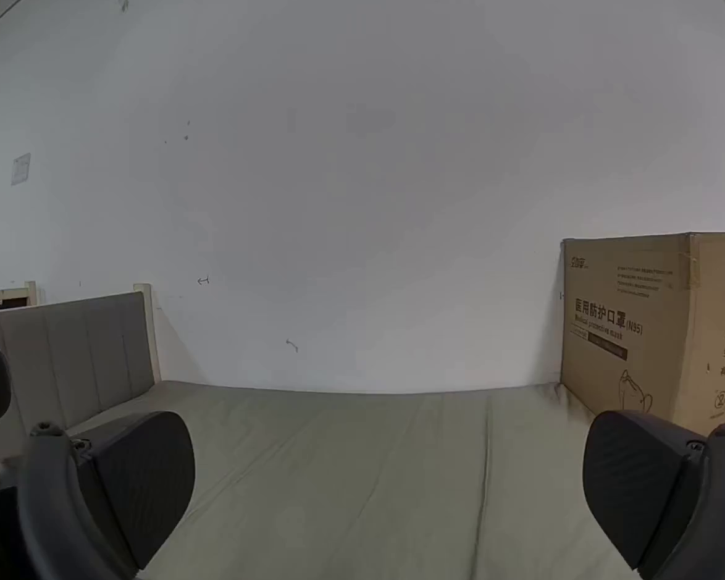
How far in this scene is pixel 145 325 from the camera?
1212 millimetres

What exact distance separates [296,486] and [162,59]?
1.658m

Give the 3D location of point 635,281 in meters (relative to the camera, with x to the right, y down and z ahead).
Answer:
(0.629, -0.002, 0.651)

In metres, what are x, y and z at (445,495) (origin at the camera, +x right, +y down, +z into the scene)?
(0.152, 0.401, 0.597)

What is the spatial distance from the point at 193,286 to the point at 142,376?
15.96 inches

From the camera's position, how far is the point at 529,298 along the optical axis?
3.581 ft

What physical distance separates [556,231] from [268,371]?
1.120 meters

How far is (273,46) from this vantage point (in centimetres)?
109.5

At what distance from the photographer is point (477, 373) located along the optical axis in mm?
1139

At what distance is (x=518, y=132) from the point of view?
1.025 metres

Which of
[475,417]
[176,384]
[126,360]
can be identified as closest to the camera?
[475,417]

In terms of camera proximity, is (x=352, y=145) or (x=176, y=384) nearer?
(x=352, y=145)

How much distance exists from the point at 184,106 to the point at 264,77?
1.169 ft

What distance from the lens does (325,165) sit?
44.31 inches

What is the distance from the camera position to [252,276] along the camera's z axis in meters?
1.199

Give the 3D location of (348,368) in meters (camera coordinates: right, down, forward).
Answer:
(-0.049, 0.270, 1.190)

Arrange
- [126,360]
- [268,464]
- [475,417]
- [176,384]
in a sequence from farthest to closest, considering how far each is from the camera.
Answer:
[176,384] > [126,360] > [475,417] > [268,464]

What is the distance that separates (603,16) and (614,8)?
9.5cm

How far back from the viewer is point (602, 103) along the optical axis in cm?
95.5

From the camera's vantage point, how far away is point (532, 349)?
110.8 centimetres

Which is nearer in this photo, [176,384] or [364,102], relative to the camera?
[364,102]

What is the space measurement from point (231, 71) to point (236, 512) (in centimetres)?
140.5

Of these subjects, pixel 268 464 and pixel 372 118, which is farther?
pixel 372 118
